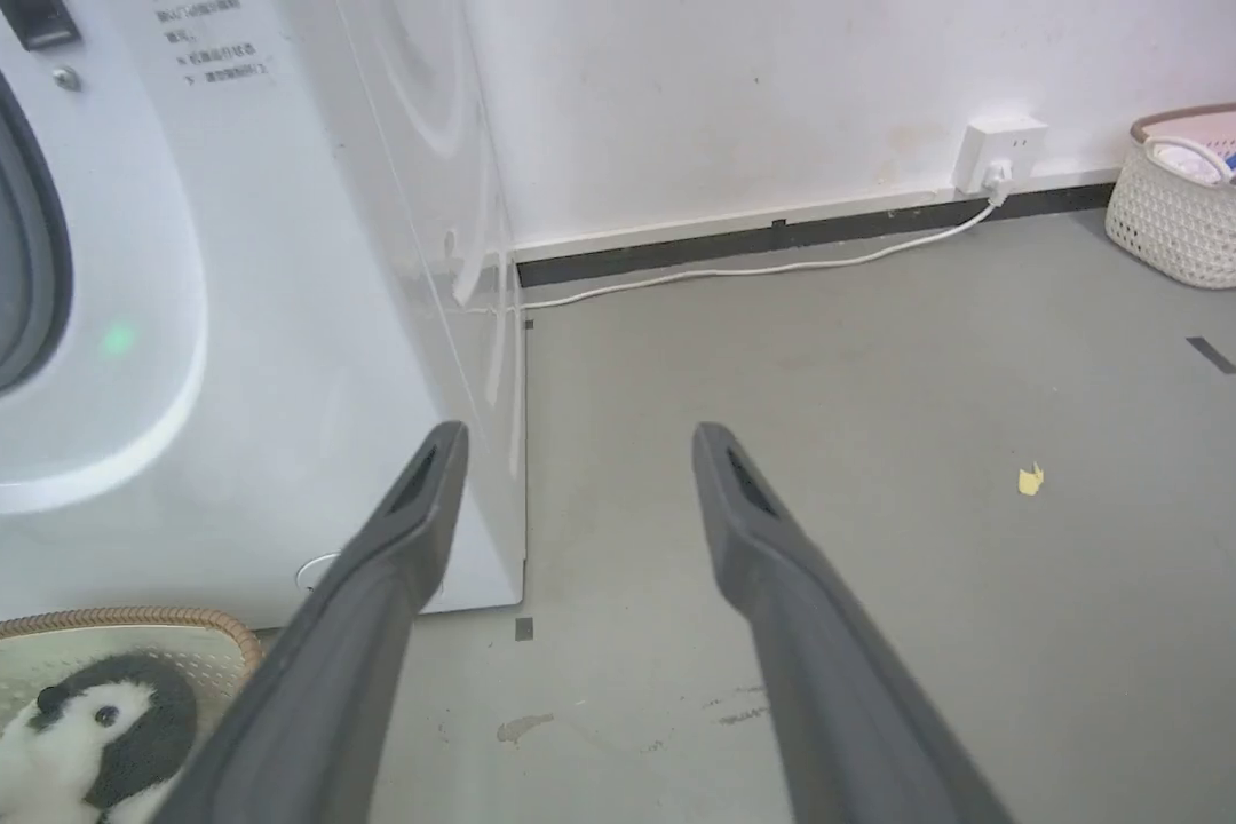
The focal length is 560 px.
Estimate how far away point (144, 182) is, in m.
0.234
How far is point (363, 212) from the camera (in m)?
0.231
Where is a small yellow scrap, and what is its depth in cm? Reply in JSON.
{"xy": [1030, 478], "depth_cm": 54.1}
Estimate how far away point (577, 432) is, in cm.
66.1
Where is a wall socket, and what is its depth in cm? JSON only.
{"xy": [1005, 139], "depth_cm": 72.3}
